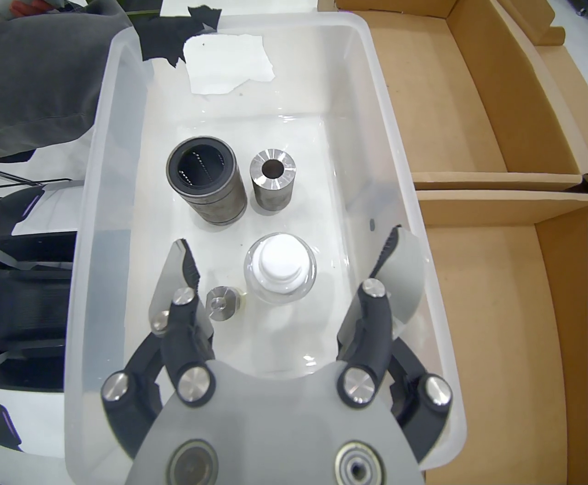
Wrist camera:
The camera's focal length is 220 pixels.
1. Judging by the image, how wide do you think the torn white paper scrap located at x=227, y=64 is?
4.6cm
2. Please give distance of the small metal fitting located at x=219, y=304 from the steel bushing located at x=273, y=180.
10.2cm
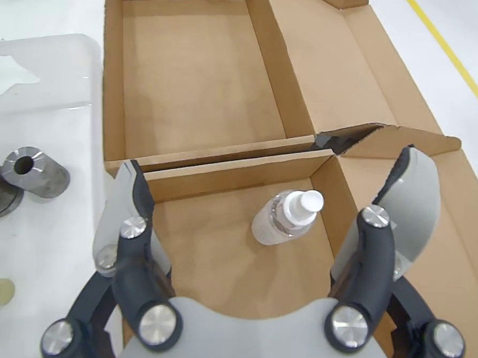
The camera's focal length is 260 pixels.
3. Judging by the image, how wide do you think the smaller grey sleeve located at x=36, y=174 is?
3.8cm
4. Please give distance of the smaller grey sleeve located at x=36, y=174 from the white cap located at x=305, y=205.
24.4cm
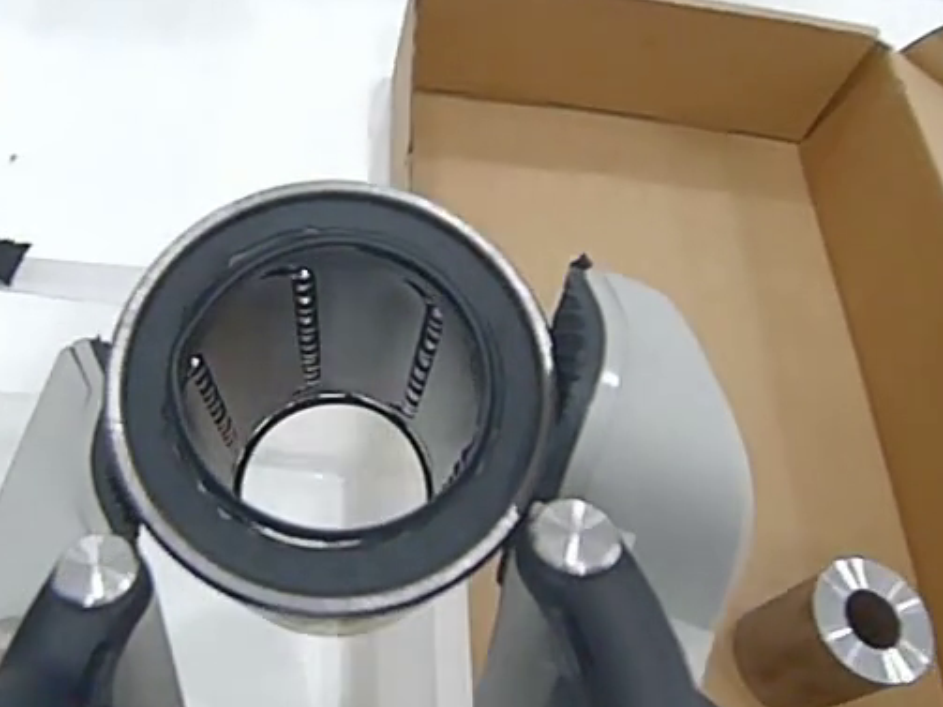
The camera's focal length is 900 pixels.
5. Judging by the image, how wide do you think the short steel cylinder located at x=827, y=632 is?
3.8cm
